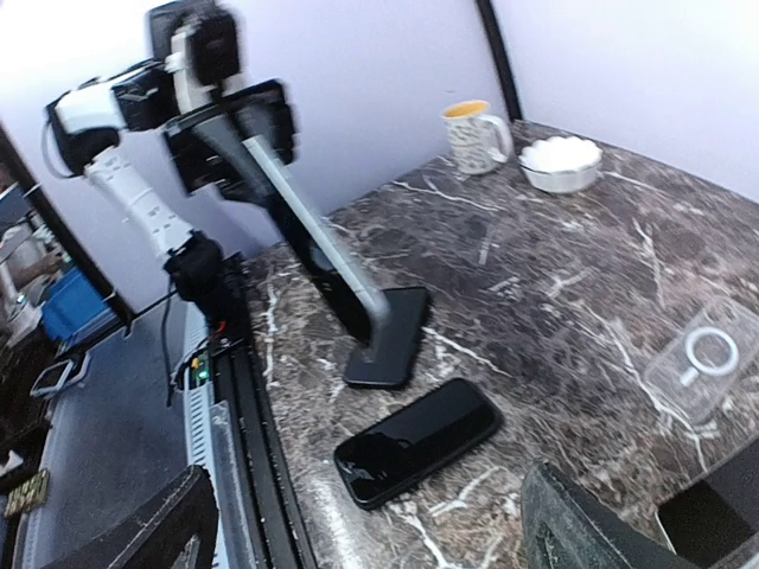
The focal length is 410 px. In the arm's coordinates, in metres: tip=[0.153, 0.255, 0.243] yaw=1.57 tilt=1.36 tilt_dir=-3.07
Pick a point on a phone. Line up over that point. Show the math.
Phone: pixel (425, 435)
Going straight down, the gripper lands: below the image
Gap right in the image ≈ -0.027 m
Gap up in the image ≈ 0.150 m
Image right, in the arm's axes = (cos(yaw), sin(yaw)) = (cos(1.57), sin(1.57)) = (0.001, 1.000)
Image up, in the arm's axes = (-sin(yaw), cos(yaw)) = (-1.000, 0.001)
Move = gap right × image right + gap up × image up = -0.027 × (0.001, 1.000) + 0.150 × (-1.000, 0.001) = (-0.150, -0.027) m
Goal = tip + move = (0.153, 0.255) + (-0.150, -0.027) = (0.003, 0.228) m
Distance to move = √((-0.150)² + (-0.027)²) = 0.152 m
Lined up to begin with (within 0.02 m)? 0.152 ≥ 0.02, so no
